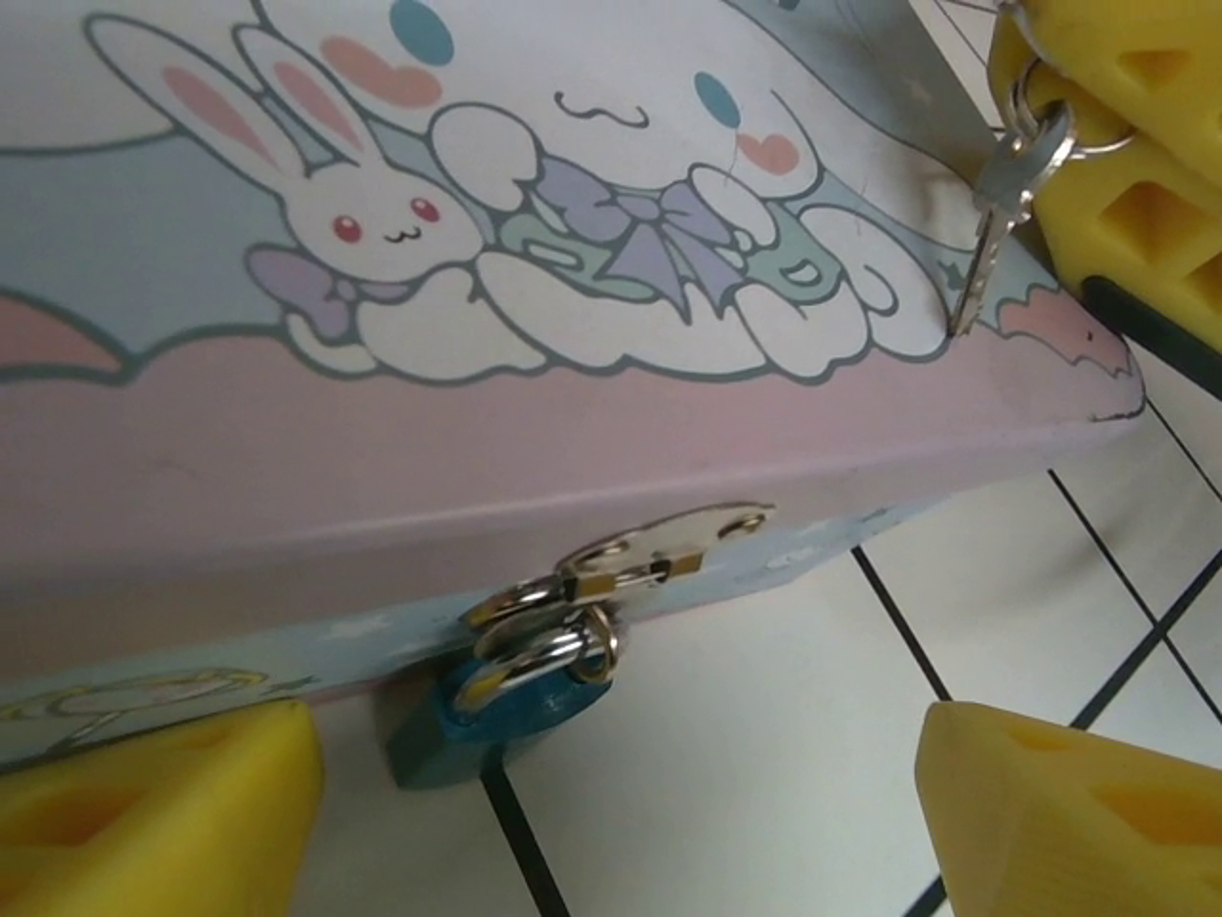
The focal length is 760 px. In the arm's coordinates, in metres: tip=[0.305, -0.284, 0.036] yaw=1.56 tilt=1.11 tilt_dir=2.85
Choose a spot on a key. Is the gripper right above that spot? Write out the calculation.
Key: at (993, 220)
Where the gripper would land: (528, 777)
Error right in the image ≈ 0.022 m
Error up in the image ≈ 0.051 m
Image right, in the arm's axes = (cos(yaw), sin(yaw)) = (cos(1.56), sin(1.56)) = (0.011, 1.000)
Image up, in the arm's axes = (-sin(yaw), cos(yaw)) = (-1.000, 0.011)
Move = error right * image right + error up * image up = 0.022 * (0.011, 1.000) + 0.051 * (-1.000, 0.011) = (-0.051, 0.023) m
Goal = tip + move = (0.305, -0.284) + (-0.051, 0.023) = (0.254, -0.261) m
Distance to move = sqrt((-0.051)^2 + 0.023^2) = 0.056 m
Lined up (within 0.02 m)? 0.056 >= 0.02, so no
